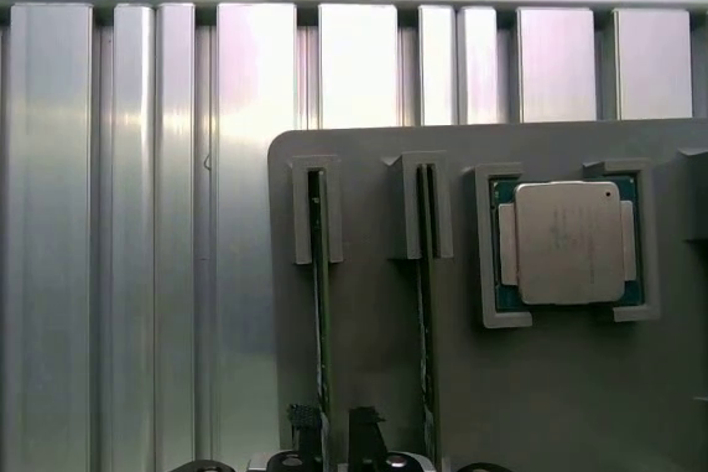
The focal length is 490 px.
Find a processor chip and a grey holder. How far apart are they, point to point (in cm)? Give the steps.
Processor chip: at (568, 240), depth ≈ 16.9 cm
Grey holder: at (373, 346), depth ≈ 17.9 cm
Offset across the image ≈ 7.7 cm
Depth offset = 17.9 - 16.9 = 1.0 cm
Distance = sqrt(offset across the image^2 + depth offset^2) = sqrt(7.7^2 + 1.0^2) = 7.8 cm
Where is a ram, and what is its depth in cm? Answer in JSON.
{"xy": [319, 248], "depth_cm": 15.9}
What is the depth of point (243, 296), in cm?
18.6
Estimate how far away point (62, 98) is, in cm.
19.0
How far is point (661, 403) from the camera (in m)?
0.183
